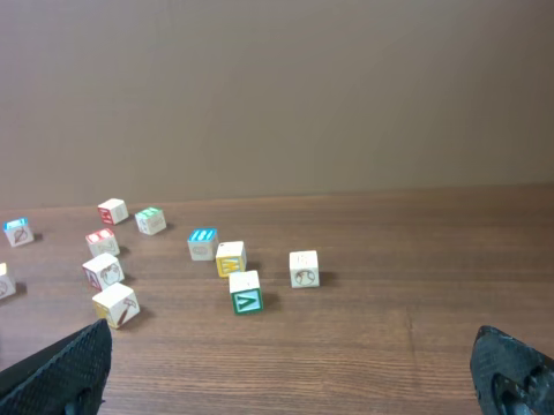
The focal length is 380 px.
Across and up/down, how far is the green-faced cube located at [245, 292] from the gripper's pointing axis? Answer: 48 millimetres left; 159 millimetres down
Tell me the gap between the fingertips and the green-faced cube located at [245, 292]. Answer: 283 millimetres
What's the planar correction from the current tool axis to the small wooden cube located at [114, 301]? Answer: 177 millimetres left; 167 millimetres down
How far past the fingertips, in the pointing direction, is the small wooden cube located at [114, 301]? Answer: 223 millimetres
